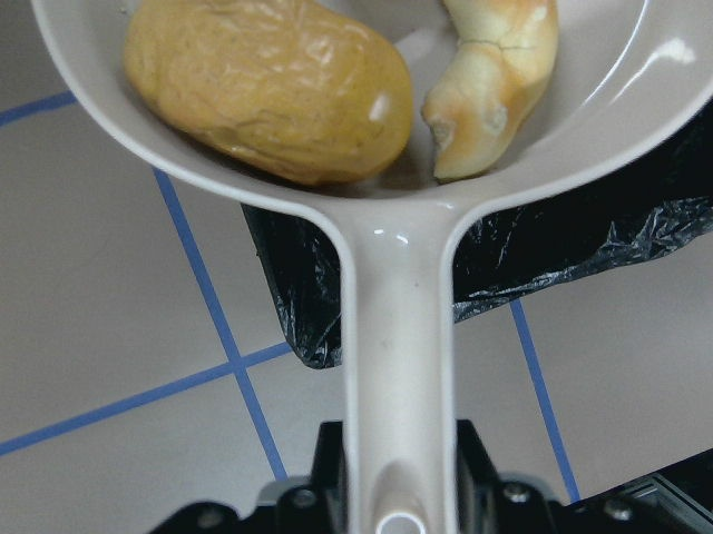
- distance camera to the orange-brown bun at [267, 89]: 6 in
- nearer the camera, the tan croissant at [496, 79] or the cream dustpan at [396, 289]: the cream dustpan
- distance camera to pixel [157, 505]: 17 in
- measured distance the tan croissant at [496, 79] to the cream dustpan at [396, 289]: 3 in
- depth of pixel [380, 177]: 7 in
- range the orange-brown bun at [267, 89] to pixel [380, 177]: 2 in
- farther object (pixel [638, 96] | pixel [692, 284]): pixel [692, 284]
- pixel [470, 179] → pixel [157, 505] length: 16 in
